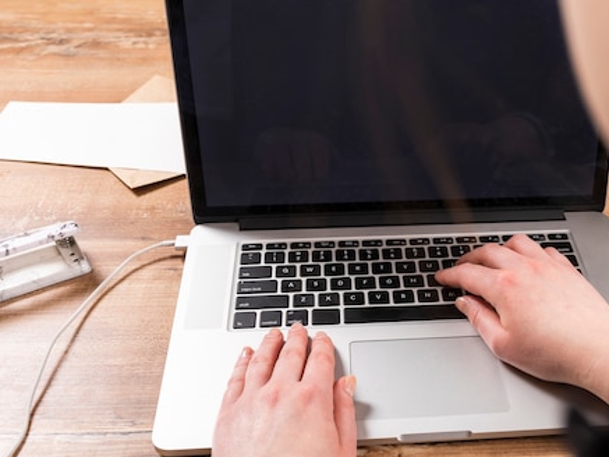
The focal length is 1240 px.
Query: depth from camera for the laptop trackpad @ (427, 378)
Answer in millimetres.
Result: approx. 877 millimetres
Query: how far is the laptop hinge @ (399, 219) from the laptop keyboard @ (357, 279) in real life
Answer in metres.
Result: approx. 0.079 metres
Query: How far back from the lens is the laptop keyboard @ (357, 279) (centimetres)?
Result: approx. 95.5 centimetres
